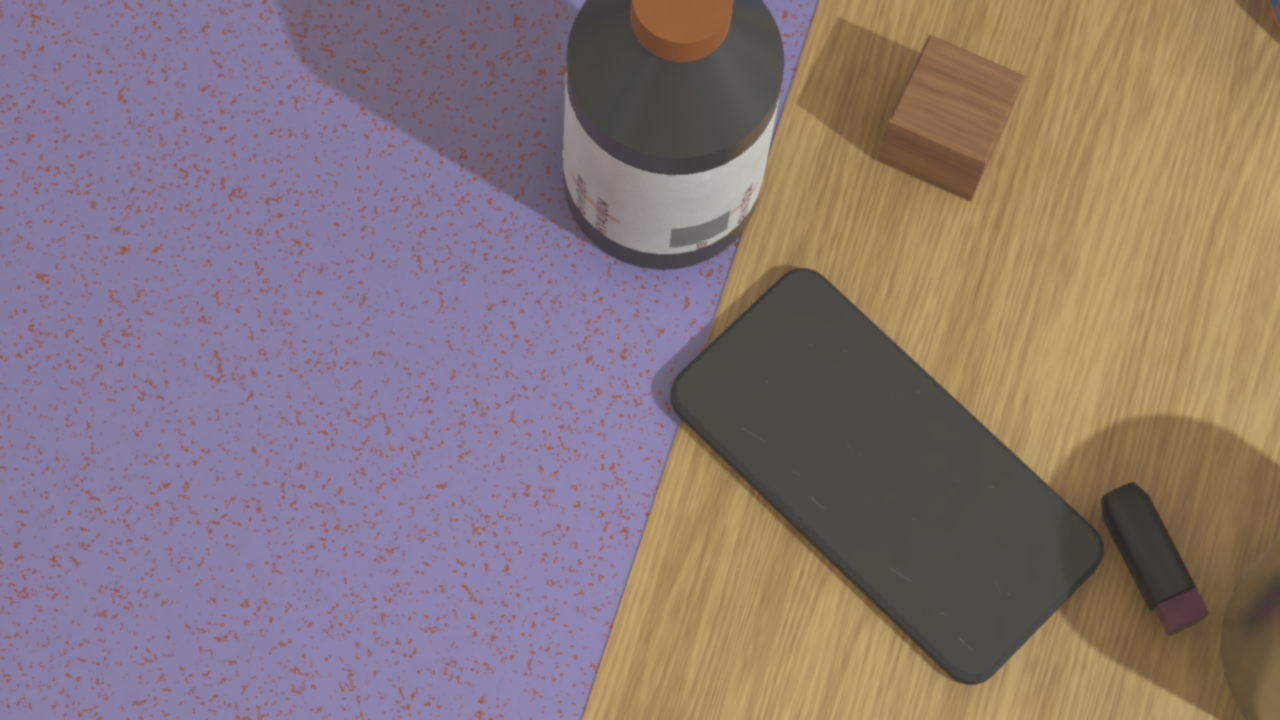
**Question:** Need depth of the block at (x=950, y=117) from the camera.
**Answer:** About 37.6 in from the camera.

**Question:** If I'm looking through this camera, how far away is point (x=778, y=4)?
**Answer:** Close to 39.6 in.

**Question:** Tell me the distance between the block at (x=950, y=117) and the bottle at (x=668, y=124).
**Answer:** It's about 4.9 in.

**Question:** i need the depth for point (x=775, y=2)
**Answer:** It's 39.6 in away.

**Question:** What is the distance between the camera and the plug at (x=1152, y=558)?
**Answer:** About 36.5 in from the camera.

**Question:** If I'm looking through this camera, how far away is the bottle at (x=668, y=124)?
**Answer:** Somewhere near 34.4 in.

